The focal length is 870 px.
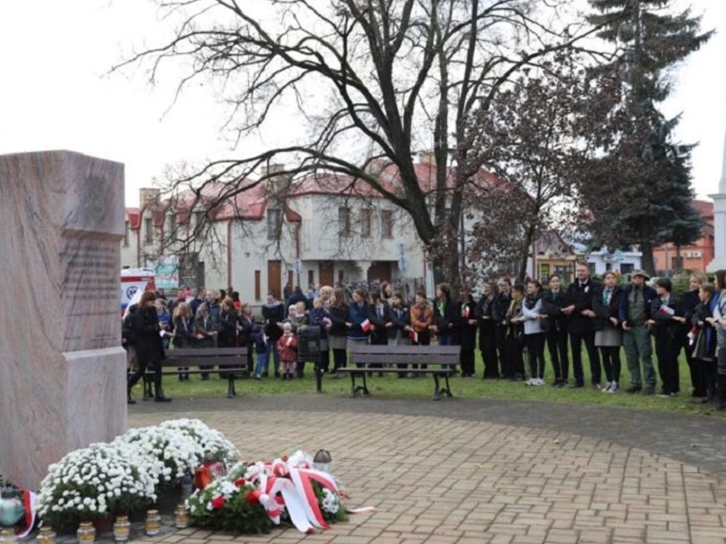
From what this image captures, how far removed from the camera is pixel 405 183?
25.9 meters

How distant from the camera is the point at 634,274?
1477 cm

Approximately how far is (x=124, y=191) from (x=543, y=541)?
486cm

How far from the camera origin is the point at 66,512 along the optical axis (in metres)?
6.27

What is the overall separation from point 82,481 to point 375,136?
20.3m

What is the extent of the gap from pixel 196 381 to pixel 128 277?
1240 centimetres

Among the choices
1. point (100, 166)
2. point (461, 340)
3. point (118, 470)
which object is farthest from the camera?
point (461, 340)

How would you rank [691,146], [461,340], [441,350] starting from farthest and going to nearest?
1. [691,146]
2. [461,340]
3. [441,350]

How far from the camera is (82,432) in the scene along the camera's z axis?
728 cm

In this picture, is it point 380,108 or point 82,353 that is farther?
point 380,108

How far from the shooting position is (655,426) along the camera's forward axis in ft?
37.0

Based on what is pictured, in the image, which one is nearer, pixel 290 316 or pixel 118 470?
pixel 118 470

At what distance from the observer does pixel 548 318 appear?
16.2 m

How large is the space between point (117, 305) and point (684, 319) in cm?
949

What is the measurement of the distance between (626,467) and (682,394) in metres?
6.38

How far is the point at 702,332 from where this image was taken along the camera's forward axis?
13109 millimetres

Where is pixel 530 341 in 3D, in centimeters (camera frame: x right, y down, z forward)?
(321, 134, 1667)

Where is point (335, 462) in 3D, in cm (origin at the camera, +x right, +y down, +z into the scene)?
(-29, 199, 905)

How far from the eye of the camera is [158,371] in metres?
15.1

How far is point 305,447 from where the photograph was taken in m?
9.89

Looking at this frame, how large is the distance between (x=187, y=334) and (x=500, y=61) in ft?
40.8

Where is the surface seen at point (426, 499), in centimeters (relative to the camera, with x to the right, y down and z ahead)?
(54, 192, 734)

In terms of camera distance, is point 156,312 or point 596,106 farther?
point 596,106
